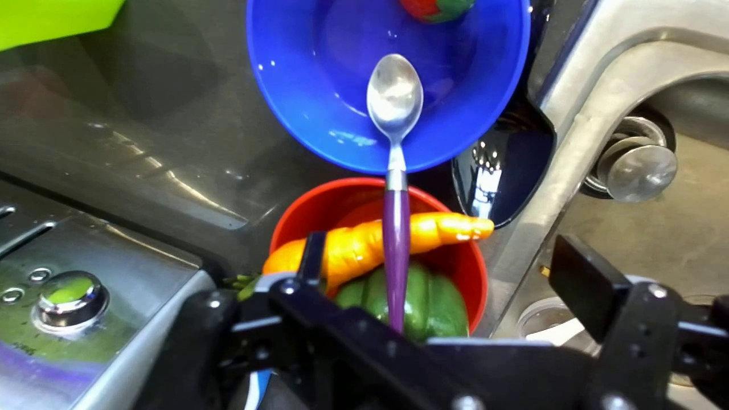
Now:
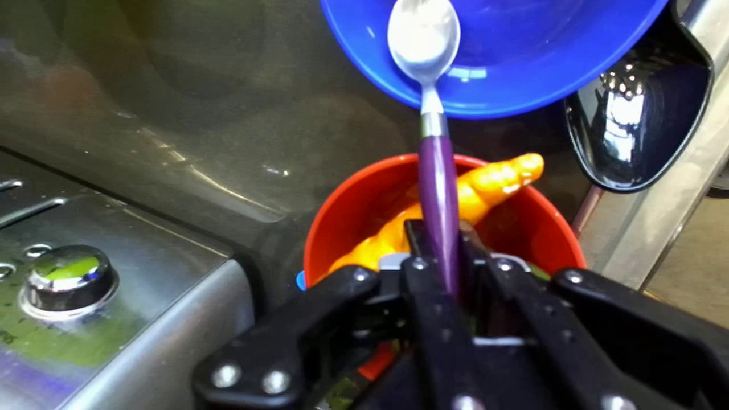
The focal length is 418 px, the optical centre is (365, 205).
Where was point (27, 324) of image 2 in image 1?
[42, 339]
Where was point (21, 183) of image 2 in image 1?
[14, 209]
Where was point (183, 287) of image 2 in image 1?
[162, 297]
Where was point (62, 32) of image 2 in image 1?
[37, 71]
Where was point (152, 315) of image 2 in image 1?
[139, 324]
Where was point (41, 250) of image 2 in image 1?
[42, 274]
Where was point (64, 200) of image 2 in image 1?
[53, 224]
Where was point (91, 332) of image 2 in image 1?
[93, 341]
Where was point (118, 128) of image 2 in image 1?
[94, 154]
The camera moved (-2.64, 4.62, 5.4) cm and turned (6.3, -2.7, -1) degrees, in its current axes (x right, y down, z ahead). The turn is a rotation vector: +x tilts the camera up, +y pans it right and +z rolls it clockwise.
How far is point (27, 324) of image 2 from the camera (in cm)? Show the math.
Match in image 1: (42, 339)
Lens distortion: small
Without the rotation = (42, 339) rotated by (-6.3, 2.7, 1) degrees = (57, 380)
Parallax in y = 380 − 324 = 56 px
Pixels from centre = 380 − 205 = 175 px
Depth = (focal length × move down − pixels from centre × move ahead) / parallax = (418 × 4.62 − 175 × 5.4) / 56 = (1931.16 − 945) / 56 = 986.16 / 56 = 17.6 cm
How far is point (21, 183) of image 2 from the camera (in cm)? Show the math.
Match in image 1: (14, 209)
Lens distortion: small
Without the rotation = (14, 209) rotated by (-6.3, 2.7, 1) degrees = (44, 248)
Parallax in y = 248 − 183 = 65 px
Pixels from centre = 248 − 205 = 43 px
Depth = (focal length × move down − pixels from centre × move ahead) / parallax = (418 × 4.62 − 43 × 5.4) / 65 = (1931.16 − 232.2) / 65 = 1698.96 / 65 = 26.1 cm
